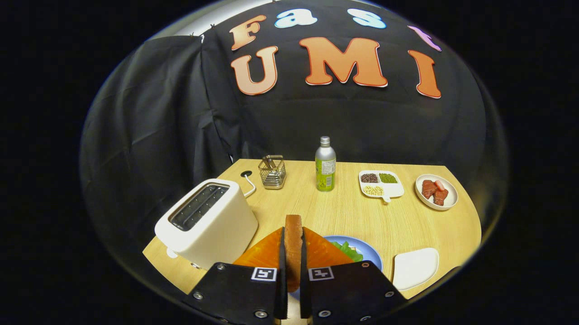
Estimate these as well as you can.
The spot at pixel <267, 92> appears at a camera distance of 0.646 meters.
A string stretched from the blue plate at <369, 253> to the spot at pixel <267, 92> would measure 0.815 meters.
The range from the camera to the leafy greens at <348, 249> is 0.245 meters.
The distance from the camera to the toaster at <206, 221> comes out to 0.183 meters.
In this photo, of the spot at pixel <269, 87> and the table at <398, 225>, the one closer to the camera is the table at <398, 225>.
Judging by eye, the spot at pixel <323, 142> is 0.398 meters from the camera.
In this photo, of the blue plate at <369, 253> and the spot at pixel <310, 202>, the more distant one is the spot at pixel <310, 202>.
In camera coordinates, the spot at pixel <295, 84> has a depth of 0.567 meters.
